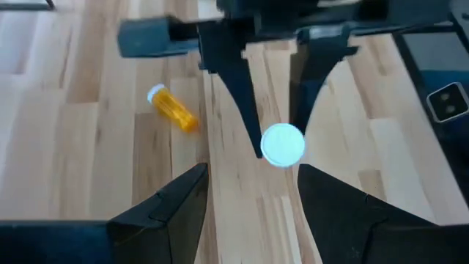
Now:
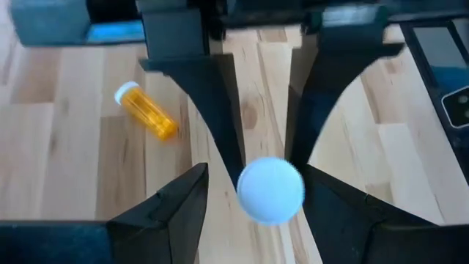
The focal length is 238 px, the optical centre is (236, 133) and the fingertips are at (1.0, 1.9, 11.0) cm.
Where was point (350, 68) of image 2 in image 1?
[328, 64]
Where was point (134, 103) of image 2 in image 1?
[162, 101]
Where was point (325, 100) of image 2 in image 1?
[314, 84]
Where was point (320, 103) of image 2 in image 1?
[311, 87]
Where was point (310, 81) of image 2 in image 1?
[303, 74]
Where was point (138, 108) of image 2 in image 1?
[165, 105]
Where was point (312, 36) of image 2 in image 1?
[304, 45]
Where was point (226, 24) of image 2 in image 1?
[248, 39]
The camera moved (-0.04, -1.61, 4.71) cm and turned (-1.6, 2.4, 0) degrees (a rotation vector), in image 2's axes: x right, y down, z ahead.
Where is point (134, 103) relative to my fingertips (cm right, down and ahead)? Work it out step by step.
In image 1: (162, 101)
Lens distortion: small
Without the rotation = (162, 101) rotated by (1.6, -2.4, 0) degrees = (151, 94)
Parallax in x = 151 − 134 = 17 px
Pixels from centre = 151 − 236 = -85 px
Depth = (focal length × move right − pixels from centre × move ahead) / parallax = (238 × (-0.04) − (-85) × 4.71) / 17 = (-9.52 − (-400.35)) / 17 = 390.83 / 17 = 23.0 cm
Right of the camera = (x − centre x) × depth / focal length = (134 − 236) × 23.0 / 238 = -9.9 cm
Down from the camera = (y − centre y) × depth / focal length = (103 − 133) × 23.0 / 238 = -2.9 cm
Offset = (right, down, depth) − fingertips = (-9.9, -2.9, 23.0) − (1.0, 1.9, 11.0) = (-10.9, -4.8, 12.0) cm
Is that point where the fingertips would close? no
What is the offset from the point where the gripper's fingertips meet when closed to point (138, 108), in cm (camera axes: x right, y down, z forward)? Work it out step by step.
In image 1: (165, 105)
Lens distortion: small
Without the rotation = (165, 105) rotated by (1.6, -2.4, 0) degrees = (154, 98)
Parallax in x = 154 − 138 = 16 px
Pixels from centre = 154 − 236 = -82 px
Depth = (focal length × move right − pixels from centre × move ahead) / parallax = (238 × (-0.04) − (-82) × 4.71) / 16 = (-9.52 − (-386.22)) / 16 = 376.7 / 16 = 23.5 cm
Right of the camera = (x − centre x) × depth / focal length = (138 − 236) × 23.5 / 238 = -9.7 cm
Down from the camera = (y − centre y) × depth / focal length = (108 − 133) × 23.5 / 238 = -2.5 cm
Offset = (right, down, depth) − fingertips = (-9.7, -2.5, 23.5) − (1.0, 1.9, 11.0) = (-10.7, -4.4, 12.5) cm
Is that point where the fingertips would close? no
